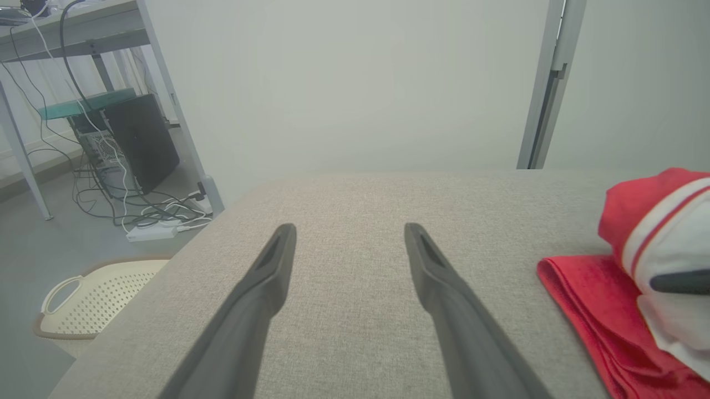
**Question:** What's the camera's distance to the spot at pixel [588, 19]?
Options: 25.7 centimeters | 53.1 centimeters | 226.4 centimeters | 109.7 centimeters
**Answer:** 53.1 centimeters

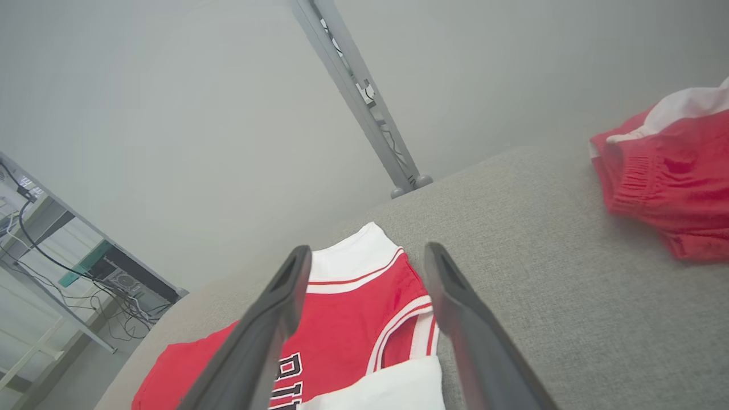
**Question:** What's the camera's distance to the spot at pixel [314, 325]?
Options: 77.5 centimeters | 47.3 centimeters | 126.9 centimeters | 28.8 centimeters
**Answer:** 28.8 centimeters

